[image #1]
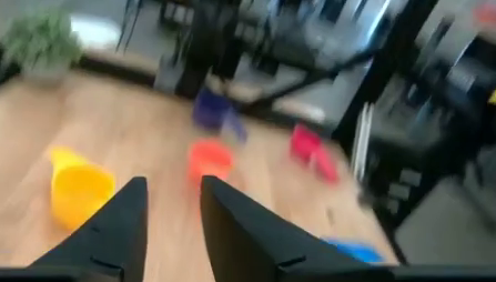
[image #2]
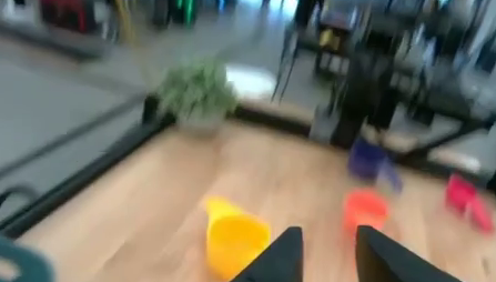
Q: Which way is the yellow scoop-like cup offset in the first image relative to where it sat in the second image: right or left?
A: left
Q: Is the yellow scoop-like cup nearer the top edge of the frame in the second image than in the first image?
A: no
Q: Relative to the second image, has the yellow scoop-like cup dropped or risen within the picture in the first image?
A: risen
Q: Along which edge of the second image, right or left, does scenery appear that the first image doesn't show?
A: left
